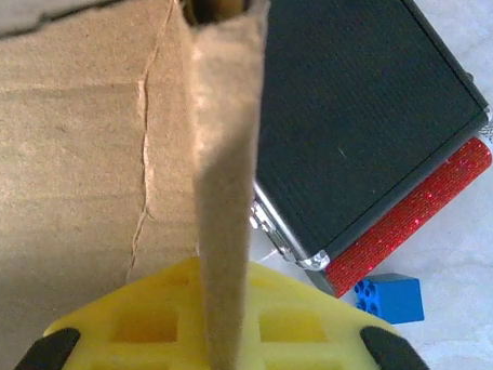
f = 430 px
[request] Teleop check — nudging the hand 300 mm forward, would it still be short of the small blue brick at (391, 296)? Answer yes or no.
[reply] No
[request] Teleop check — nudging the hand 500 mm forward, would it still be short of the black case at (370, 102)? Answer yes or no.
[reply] No
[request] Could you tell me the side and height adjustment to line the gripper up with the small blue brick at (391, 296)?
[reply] 138 mm to the right and 196 mm down.
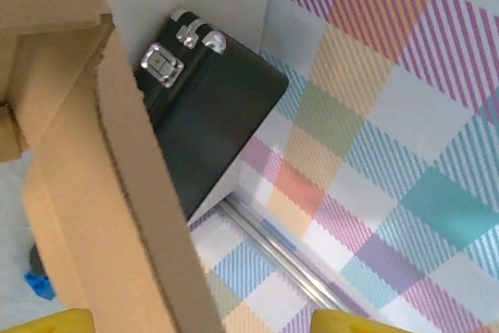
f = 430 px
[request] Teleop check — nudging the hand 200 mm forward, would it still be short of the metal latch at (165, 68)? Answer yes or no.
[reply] Yes
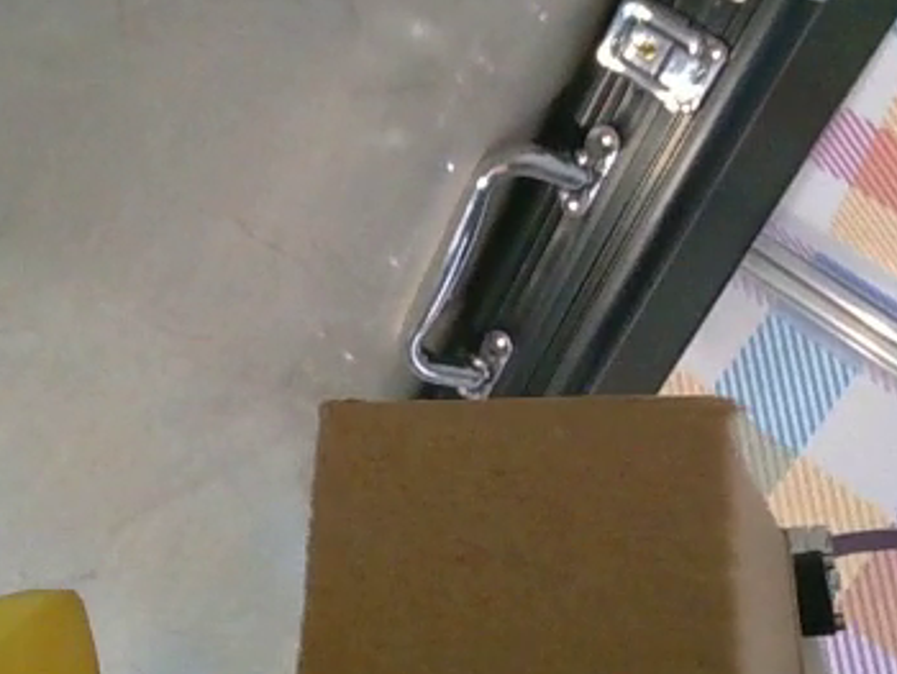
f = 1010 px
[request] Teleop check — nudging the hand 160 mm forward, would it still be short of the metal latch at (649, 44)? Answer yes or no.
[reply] Yes
